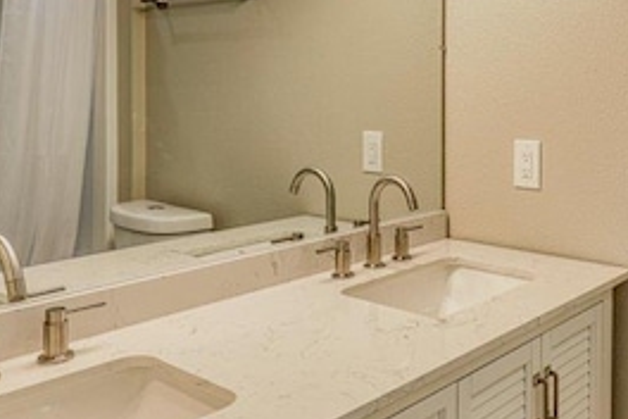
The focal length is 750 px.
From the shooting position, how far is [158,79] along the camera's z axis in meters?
1.57

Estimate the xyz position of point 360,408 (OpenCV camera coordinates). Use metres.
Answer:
(0.07, 0.27, 1.08)

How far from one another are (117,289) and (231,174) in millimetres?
397

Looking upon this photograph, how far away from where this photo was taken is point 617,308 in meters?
1.70

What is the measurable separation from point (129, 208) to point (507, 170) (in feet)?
2.99

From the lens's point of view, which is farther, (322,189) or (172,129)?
(322,189)

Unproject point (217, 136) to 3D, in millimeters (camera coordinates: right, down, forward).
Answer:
(-200, -163, 1694)

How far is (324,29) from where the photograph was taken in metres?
1.91

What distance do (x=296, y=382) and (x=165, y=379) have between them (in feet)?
0.79

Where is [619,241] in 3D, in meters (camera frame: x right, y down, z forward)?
(0.72, 0.08, 1.67)

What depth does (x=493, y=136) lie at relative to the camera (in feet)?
6.22

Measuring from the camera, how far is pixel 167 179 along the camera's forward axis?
1.60 m

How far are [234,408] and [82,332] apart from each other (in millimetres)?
421

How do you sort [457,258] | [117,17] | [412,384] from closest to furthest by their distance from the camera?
[412,384] → [117,17] → [457,258]

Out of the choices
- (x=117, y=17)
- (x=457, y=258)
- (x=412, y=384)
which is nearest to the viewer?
(x=412, y=384)

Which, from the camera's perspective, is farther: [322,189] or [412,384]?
[322,189]

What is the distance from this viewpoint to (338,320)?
1.44 metres

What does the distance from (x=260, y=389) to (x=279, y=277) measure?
559mm

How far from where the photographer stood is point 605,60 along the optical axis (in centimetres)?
164

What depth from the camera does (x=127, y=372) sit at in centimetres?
133

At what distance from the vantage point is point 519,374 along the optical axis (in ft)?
4.59

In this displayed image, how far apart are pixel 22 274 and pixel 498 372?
0.81 meters

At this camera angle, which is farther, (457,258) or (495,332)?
(457,258)
